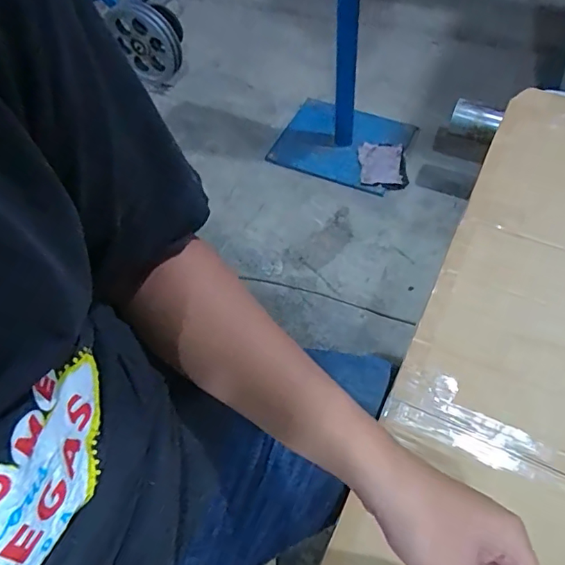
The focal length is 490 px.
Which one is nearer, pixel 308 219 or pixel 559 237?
pixel 559 237

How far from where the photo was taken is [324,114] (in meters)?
1.804

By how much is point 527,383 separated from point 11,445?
46.4 centimetres

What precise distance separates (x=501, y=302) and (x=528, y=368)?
0.082m

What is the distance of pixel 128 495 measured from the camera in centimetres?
33.9

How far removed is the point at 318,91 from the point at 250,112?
0.287 meters

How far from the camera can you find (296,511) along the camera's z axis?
0.462 meters

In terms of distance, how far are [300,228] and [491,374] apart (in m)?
1.115

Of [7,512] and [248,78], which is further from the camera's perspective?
[248,78]

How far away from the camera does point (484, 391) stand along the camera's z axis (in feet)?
1.644

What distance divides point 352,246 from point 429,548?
124.6 cm

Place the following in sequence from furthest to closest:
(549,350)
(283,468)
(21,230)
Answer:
(549,350) → (283,468) → (21,230)

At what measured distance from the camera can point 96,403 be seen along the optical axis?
32.9 cm

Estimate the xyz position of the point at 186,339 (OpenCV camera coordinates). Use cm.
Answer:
(-7.2, 4.3, 38.6)

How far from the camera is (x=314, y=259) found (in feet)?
4.941

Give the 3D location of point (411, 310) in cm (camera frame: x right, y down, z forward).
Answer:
(36.3, 7.7, 134.5)

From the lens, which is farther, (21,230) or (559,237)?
(559,237)

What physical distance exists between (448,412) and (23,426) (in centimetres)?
38.4

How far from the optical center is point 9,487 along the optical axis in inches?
9.84

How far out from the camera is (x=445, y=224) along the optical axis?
4.996ft

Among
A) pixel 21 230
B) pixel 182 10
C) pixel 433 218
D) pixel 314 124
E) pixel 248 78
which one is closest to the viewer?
pixel 21 230

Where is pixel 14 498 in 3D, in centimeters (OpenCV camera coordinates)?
(-13.0, 10.5, 25.5)

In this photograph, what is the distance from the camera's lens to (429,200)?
160.4 centimetres
